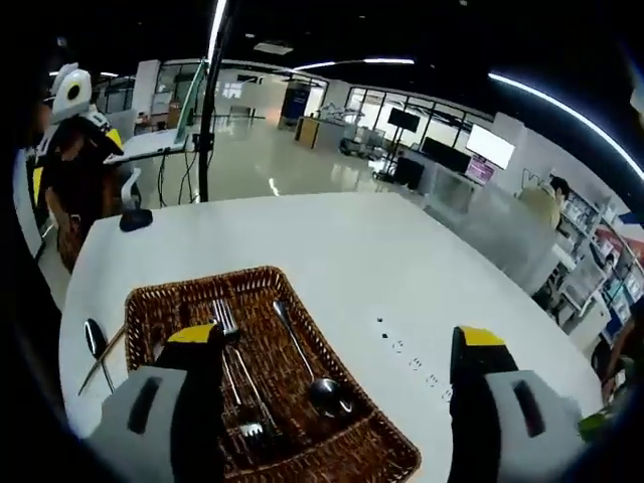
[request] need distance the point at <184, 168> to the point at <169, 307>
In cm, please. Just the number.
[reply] 342.6
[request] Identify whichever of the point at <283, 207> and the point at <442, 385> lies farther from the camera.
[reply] point at <283, 207>
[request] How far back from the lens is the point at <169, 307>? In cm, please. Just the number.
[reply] 23.7
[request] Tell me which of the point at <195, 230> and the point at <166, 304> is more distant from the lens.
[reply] point at <195, 230>
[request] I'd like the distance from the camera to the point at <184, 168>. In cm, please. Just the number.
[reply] 265.7
